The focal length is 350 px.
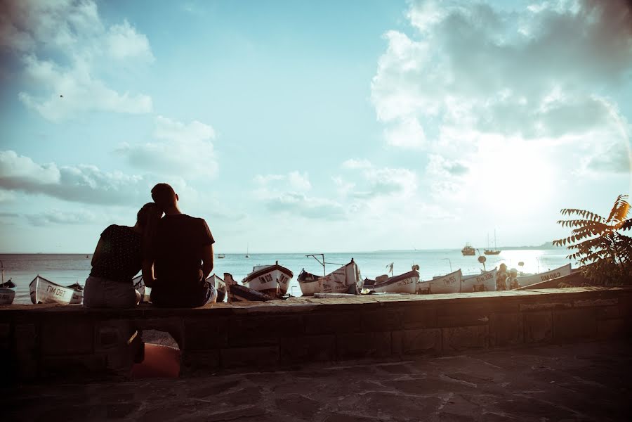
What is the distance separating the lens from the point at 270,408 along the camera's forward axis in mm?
2811

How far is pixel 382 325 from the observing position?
407cm

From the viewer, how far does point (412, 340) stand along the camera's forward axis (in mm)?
4168

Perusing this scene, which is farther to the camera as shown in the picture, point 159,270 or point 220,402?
point 159,270

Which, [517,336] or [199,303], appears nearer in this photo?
[199,303]

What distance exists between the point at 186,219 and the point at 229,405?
1.87m

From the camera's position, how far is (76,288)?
26.0 metres

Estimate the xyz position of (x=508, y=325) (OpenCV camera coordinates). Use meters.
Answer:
(2.48, 1.48, 4.55)

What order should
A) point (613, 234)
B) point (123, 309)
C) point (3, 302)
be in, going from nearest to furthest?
1. point (123, 309)
2. point (613, 234)
3. point (3, 302)

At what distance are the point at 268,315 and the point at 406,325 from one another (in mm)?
1632

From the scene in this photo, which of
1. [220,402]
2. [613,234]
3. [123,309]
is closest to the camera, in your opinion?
[220,402]

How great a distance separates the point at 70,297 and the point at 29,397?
22.3 m

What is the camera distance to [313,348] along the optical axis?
3.88 m

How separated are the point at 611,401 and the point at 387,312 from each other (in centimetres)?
203

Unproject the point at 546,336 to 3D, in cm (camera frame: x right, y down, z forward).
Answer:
(307, 167, 471)

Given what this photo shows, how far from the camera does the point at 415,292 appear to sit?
27.2m

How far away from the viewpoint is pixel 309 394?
310 centimetres

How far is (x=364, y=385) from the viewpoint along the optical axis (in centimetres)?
334

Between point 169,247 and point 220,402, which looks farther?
point 169,247

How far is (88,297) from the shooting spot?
3545mm

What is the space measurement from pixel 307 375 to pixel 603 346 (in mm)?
3968

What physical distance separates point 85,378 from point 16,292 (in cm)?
3968

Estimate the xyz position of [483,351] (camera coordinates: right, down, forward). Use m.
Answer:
(2.08, 1.74, 4.39)
